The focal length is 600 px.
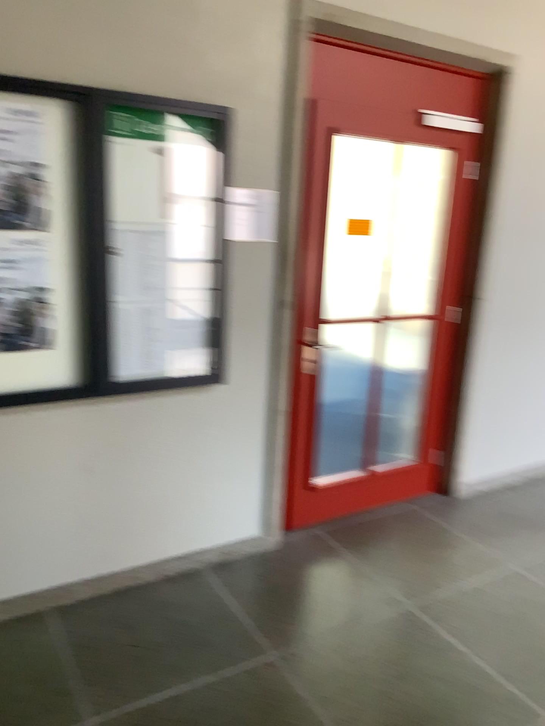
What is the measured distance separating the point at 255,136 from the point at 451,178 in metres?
1.28

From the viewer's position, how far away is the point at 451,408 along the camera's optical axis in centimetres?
367

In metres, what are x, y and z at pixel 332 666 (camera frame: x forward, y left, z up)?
(2.21, -0.22, -1.14)

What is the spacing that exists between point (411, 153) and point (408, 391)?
4.44ft

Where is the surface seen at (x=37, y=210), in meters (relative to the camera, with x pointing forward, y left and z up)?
(2.12, 0.82, 0.51)

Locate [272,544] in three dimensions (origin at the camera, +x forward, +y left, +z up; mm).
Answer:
(2982, -5, -938)

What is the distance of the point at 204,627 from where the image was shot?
238 cm

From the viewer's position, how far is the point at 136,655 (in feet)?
7.23

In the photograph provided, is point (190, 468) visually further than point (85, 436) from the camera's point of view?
Yes

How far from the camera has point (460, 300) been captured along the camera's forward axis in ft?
11.5

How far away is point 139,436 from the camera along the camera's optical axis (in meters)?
2.54

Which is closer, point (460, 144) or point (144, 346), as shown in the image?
point (144, 346)

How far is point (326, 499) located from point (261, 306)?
1125mm

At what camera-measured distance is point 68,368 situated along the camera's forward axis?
2.29 meters

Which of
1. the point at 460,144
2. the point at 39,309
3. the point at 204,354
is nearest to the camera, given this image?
the point at 39,309

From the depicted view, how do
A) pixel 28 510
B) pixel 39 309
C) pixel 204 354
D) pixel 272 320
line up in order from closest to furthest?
1. pixel 39 309
2. pixel 28 510
3. pixel 204 354
4. pixel 272 320

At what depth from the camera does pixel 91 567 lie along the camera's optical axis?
256cm

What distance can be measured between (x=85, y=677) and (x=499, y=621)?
165 cm

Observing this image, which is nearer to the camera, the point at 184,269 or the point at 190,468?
the point at 184,269

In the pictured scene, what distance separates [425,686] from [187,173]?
210cm

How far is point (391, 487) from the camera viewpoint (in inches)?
136

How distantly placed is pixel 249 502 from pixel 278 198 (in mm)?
1446

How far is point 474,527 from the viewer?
329cm
